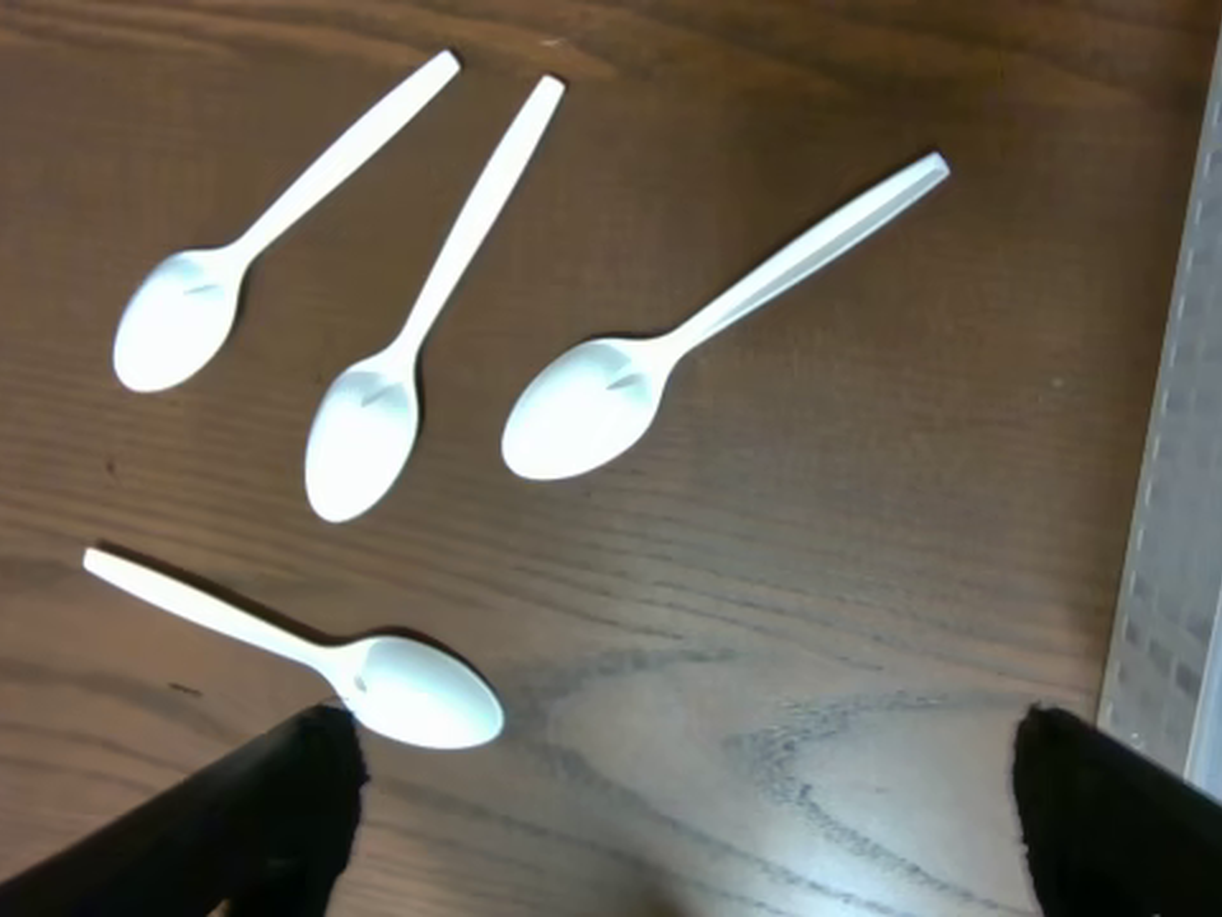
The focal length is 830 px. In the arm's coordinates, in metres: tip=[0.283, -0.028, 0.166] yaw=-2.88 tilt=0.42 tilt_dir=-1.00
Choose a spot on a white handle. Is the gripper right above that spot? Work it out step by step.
White handle: pixel (421, 87)
Going straight down, the gripper lands at: (748, 531)
Gap right in the image ≈ -0.111 m
Gap up in the image ≈ 0.146 m
Image right, in the arm's axes = (cos(yaw), sin(yaw)) = (cos(-2.88), sin(-2.88)) = (-0.966, -0.259)
Image up, in the arm's axes = (-sin(yaw), cos(yaw)) = (0.259, -0.966)
Move = gap right · image right + gap up · image up = -0.111 · (-0.966, -0.259) + 0.146 · (0.259, -0.966) = (0.145, -0.112) m
Target = tip + move = (0.283, -0.028) + (0.145, -0.112) = (0.428, -0.140) m
Length of the move = √(0.145² + (-0.112)²) = 0.183 m
Lined up (within 0.02 m)? 0.183 ≥ 0.02, so no
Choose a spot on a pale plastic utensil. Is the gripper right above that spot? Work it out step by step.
Pale plastic utensil: pixel (421, 699)
Going straight down, the gripper lands at: (748, 531)
Gap right in the image ≈ -0.114 m
Gap up in the image ≈ -0.064 m
Image right, in the arm's axes = (cos(yaw), sin(yaw)) = (cos(-2.88), sin(-2.88)) = (-0.966, -0.259)
Image up, in the arm's axes = (-sin(yaw), cos(yaw)) = (0.259, -0.966)
Move = gap right · image right + gap up · image up = -0.114 · (-0.966, -0.259) + (-0.064) · (0.259, -0.966) = (0.094, 0.091) m
Target = tip + move = (0.283, -0.028) + (0.094, 0.091) = (0.377, 0.063) m
Length of the move = √(0.094² + 0.091²) = 0.131 m
Lined up (within 0.02 m)? 0.131 ≥ 0.02, so no
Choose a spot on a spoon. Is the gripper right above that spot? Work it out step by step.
Spoon: pixel (584, 408)
Going straight down, the gripper lands at: (748, 531)
Gap right in the image ≈ -0.055 m
Gap up in the image ≈ 0.039 m
Image right, in the arm's axes = (cos(yaw), sin(yaw)) = (cos(-2.88), sin(-2.88)) = (-0.966, -0.259)
Image up, in the arm's axes = (-sin(yaw), cos(yaw)) = (0.259, -0.966)
Move = gap right · image right + gap up · image up = -0.055 · (-0.966, -0.259) + 0.039 · (0.259, -0.966) = (0.063, -0.023) m
Target = tip + move = (0.283, -0.028) + (0.063, -0.023) = (0.346, -0.051) m
Length of the move = √(0.063² + (-0.023)²) = 0.067 m
Lined up (within 0.02 m)? 0.067 ≥ 0.02, so no
